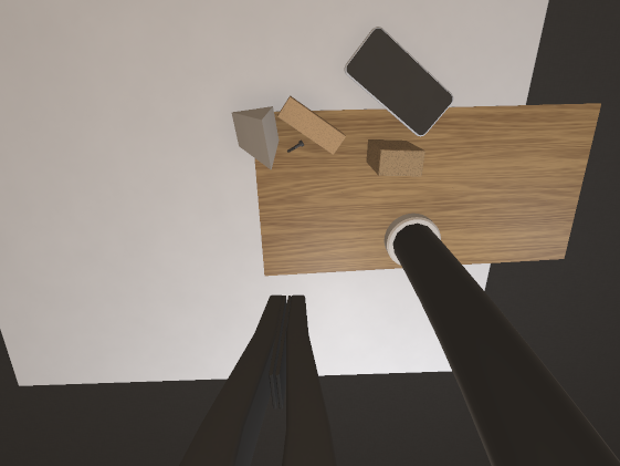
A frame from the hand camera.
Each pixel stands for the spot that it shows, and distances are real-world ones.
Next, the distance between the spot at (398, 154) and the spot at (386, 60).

13.8 cm

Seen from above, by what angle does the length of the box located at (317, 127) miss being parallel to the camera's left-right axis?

34 degrees

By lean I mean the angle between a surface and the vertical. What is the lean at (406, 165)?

90 degrees

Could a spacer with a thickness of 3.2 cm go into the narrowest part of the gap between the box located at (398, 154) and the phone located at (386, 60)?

No

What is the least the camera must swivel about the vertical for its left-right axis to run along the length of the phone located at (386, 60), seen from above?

38 degrees

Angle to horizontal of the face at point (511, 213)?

0 degrees

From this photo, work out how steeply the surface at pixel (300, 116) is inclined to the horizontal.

0 degrees

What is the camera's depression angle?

65 degrees

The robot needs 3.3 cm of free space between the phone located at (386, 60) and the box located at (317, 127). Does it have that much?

Yes

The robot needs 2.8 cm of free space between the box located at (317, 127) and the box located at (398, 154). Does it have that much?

Yes

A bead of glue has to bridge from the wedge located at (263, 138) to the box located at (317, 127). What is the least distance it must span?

0.5 cm

